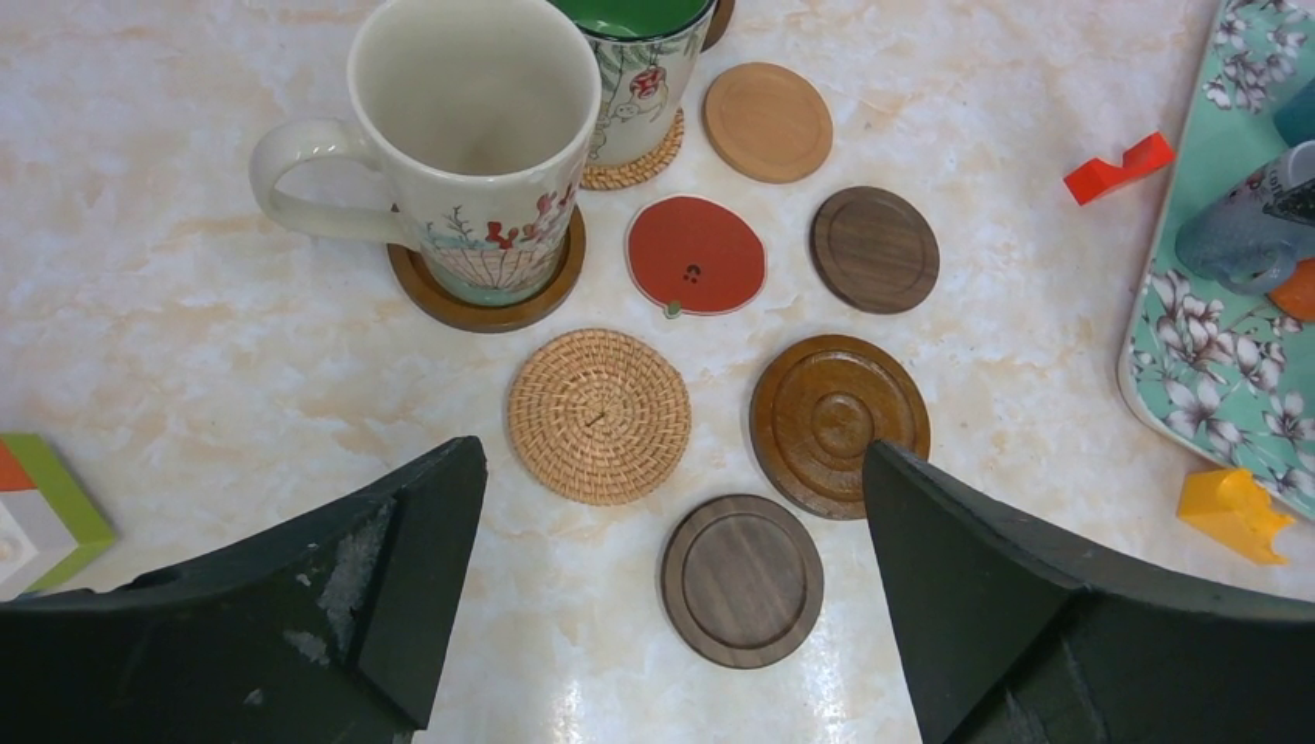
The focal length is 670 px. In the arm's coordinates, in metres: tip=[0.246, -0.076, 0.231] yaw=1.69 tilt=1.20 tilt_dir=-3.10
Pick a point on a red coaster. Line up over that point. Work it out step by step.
Red coaster: at (697, 256)
Going straight down, the gripper lands at: (588, 540)
Offset right in the image ≈ 0.059 m
Offset up in the image ≈ 0.169 m
Image right, in the arm's axes = (cos(yaw), sin(yaw)) = (cos(1.69), sin(1.69)) = (-0.119, 0.993)
Image up, in the arm's axes = (-sin(yaw), cos(yaw)) = (-0.993, -0.119)
Move = offset right × image right + offset up × image up = 0.059 × (-0.119, 0.993) + 0.169 × (-0.993, -0.119) = (-0.175, 0.038) m
Goal = tip + move = (0.246, -0.076) + (-0.175, 0.038) = (0.071, -0.038) m
Distance to move = √((-0.175)² + 0.038²) = 0.179 m
Lined up already (within 0.02 m)? 0.179 ≥ 0.02, so no
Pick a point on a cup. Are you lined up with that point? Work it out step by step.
Cup: at (472, 73)
Going straight down, the gripper lands at: (588, 540)
Offset right in the image ≈ -0.068 m
Offset up in the image ≈ 0.186 m
Image right, in the arm's axes = (cos(yaw), sin(yaw)) = (cos(1.69), sin(1.69)) = (-0.119, 0.993)
Image up, in the arm's axes = (-sin(yaw), cos(yaw)) = (-0.993, -0.119)
Move = offset right × image right + offset up × image up = -0.068 × (-0.119, 0.993) + 0.186 × (-0.993, -0.119) = (-0.177, -0.090) m
Goal = tip + move = (0.246, -0.076) + (-0.177, -0.090) = (0.069, -0.166) m
Distance to move = √((-0.177)² + (-0.090)²) = 0.199 m
Lined up (within 0.02 m)? 0.199 ≥ 0.02, so no
